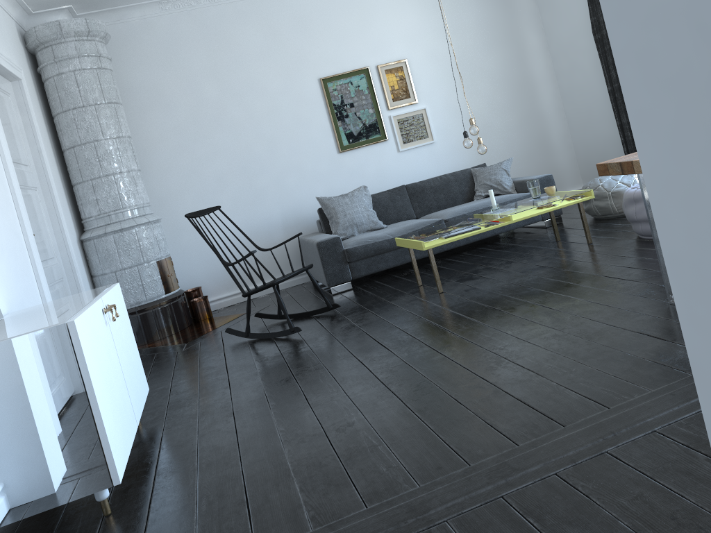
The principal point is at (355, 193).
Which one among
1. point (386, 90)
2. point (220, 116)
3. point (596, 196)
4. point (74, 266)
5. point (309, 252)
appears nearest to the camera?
point (74, 266)

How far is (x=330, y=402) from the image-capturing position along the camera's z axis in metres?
2.78

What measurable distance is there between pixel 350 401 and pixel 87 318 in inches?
45.8

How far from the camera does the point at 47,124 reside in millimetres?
5415

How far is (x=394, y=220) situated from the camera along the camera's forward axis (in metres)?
6.15

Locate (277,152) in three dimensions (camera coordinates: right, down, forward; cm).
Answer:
(-81, -43, 633)

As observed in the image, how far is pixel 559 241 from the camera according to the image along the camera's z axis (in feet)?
16.4

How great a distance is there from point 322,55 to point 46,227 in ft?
10.5

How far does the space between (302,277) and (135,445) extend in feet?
11.5

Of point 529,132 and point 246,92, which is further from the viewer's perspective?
point 529,132

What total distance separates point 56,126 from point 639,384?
5059 mm

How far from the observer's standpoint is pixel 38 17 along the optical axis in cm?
555

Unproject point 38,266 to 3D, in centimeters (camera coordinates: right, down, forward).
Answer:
(-200, 46, 386)

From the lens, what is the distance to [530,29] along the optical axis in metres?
7.08

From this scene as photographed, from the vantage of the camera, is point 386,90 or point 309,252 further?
point 386,90

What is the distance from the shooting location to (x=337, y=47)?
6520 millimetres

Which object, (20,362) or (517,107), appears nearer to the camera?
(20,362)

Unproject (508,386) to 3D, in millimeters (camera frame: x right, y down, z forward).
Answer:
(609, 769, 2431)

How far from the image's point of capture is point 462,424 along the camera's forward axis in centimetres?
221

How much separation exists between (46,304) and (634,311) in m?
5.54

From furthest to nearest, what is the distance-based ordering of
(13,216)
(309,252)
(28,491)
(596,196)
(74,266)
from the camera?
(309,252) → (596,196) → (74,266) → (13,216) → (28,491)

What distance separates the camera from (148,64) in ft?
19.8

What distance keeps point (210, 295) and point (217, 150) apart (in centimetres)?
145
